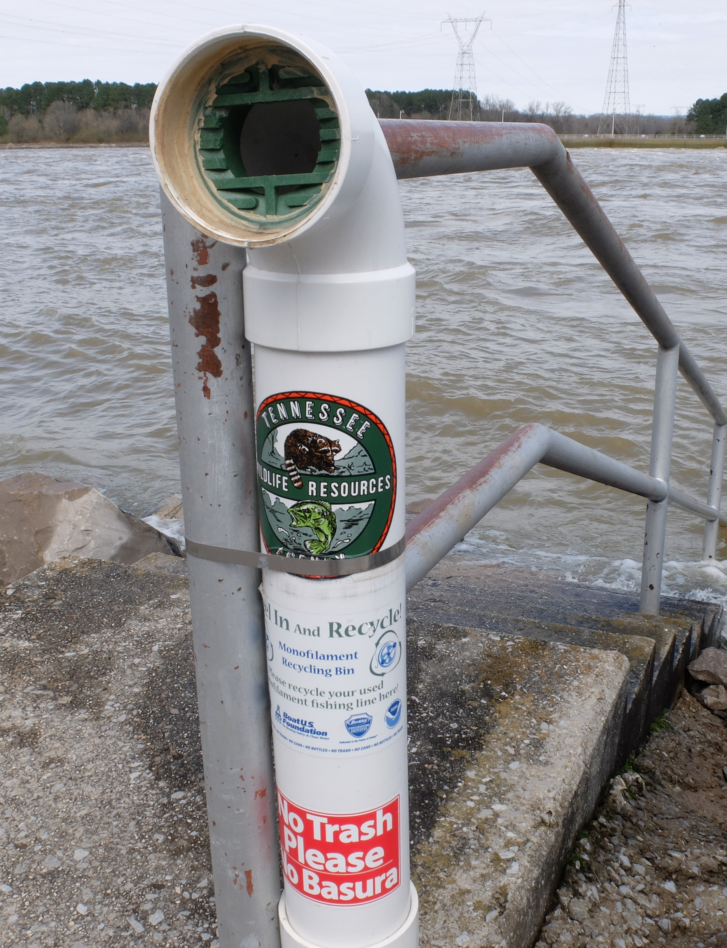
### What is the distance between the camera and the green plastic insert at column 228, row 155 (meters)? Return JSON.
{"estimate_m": 0.896}

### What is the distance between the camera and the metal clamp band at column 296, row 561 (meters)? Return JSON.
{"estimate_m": 1.015}

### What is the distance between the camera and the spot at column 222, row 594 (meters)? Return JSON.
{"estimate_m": 1.066}

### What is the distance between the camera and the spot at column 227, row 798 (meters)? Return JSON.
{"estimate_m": 1.125}

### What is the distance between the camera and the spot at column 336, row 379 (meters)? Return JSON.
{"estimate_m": 0.976}

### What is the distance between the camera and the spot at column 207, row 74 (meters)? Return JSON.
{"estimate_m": 0.880}

